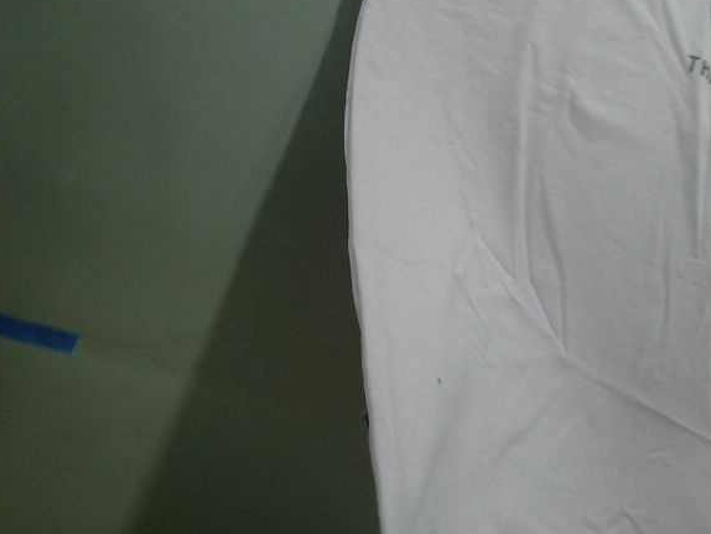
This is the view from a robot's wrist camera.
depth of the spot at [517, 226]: 293 millimeters
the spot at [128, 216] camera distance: 275 millimeters
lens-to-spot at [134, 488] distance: 270 millimeters
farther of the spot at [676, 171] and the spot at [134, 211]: The spot at [676, 171]
